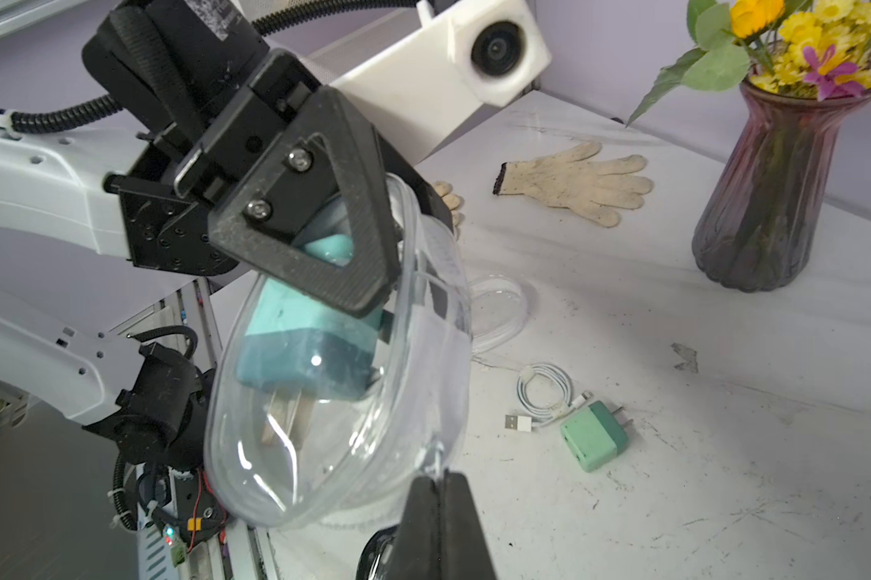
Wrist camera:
Operator: Suppose the mint adapter at x=592, y=435 stays put and the teal adapter at x=300, y=345 is blown away from it. Would the teal adapter at x=300, y=345 drift to the right in the photo? Format: JSON
Robot: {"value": "no"}
Operator: If the two were slid sideways, each keeping its distance from the camera, until they overlapped in the picture, which of the teal adapter at x=300, y=345 or the mint adapter at x=592, y=435 would be on top? Format: JSON
Robot: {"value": "the teal adapter"}
Operator: A time-of-flight sensor at the camera times light round trips. Which gives the longer round trip: the mint adapter at x=592, y=435 or the teal adapter at x=300, y=345? Format: JSON
Robot: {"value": "the mint adapter"}
Operator: With only rightward moves allowed in the camera's view, which of the teal adapter at x=300, y=345 or the mint adapter at x=592, y=435 should be moved to close the gap between them? Format: JSON
Robot: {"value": "the teal adapter"}
